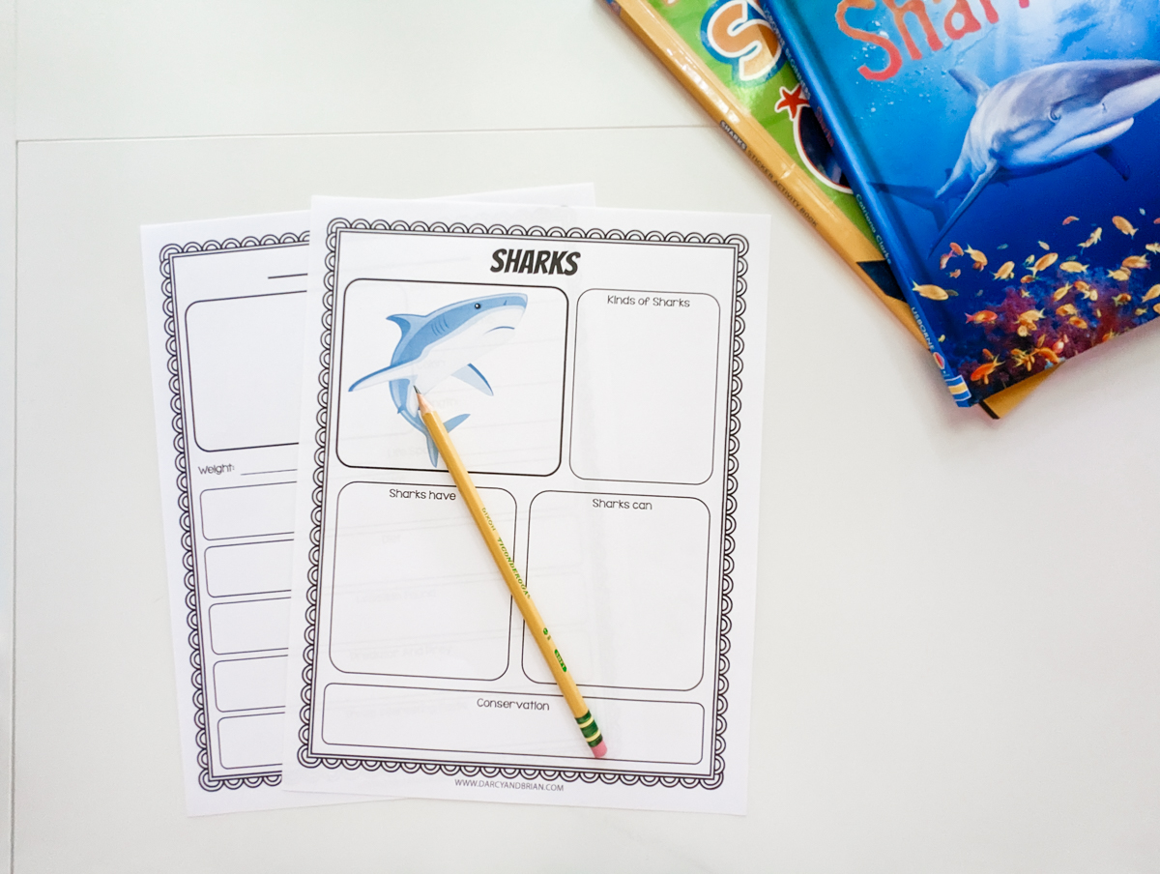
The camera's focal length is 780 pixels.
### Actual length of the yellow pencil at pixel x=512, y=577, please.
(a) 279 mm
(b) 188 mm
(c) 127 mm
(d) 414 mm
(b)

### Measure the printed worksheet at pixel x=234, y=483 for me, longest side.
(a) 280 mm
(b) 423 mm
(a)

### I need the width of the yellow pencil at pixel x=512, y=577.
7 mm

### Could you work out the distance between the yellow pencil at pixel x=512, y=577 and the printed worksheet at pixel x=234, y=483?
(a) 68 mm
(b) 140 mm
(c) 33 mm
(b)

